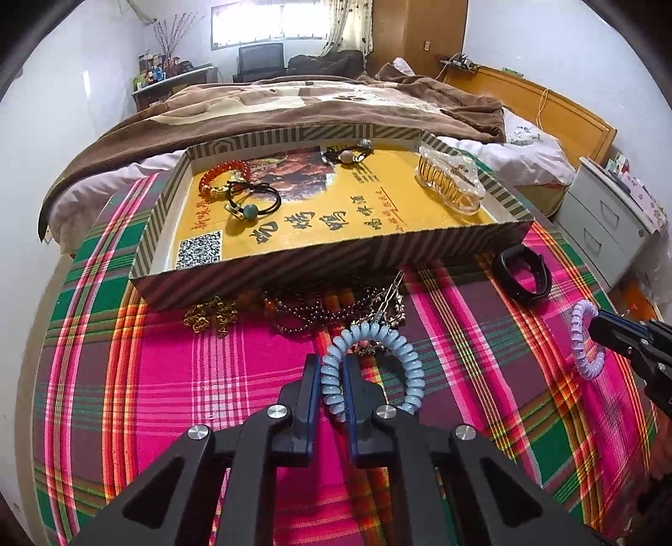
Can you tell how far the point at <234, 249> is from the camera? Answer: Approximately 17.8 cm.
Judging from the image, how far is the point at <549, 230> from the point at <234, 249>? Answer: I get 35.9 cm.
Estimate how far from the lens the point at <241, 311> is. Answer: Depth: 15.0 cm.
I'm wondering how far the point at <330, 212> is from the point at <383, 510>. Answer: Estimated: 20.7 cm.
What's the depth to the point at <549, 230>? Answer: Its depth is about 23.8 cm.
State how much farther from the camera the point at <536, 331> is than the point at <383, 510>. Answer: By about 6.1 cm.
